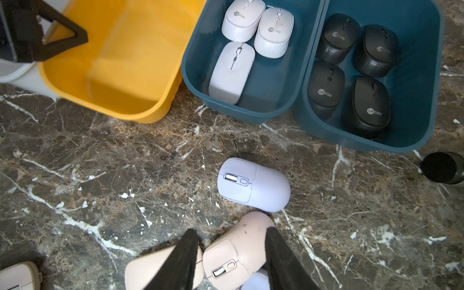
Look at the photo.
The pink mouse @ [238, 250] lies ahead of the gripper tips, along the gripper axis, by 0.065 metres.
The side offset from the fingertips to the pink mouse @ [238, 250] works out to 0.009 metres right.
